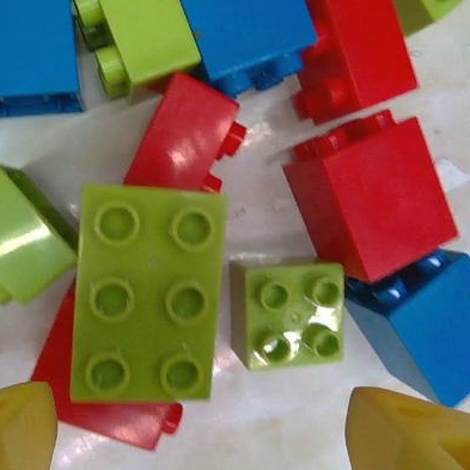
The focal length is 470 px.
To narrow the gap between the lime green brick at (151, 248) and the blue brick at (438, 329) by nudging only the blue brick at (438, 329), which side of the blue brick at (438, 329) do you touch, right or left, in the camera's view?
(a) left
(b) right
b
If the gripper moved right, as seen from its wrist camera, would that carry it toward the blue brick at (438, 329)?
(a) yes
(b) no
a
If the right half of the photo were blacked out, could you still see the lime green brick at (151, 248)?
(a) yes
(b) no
a
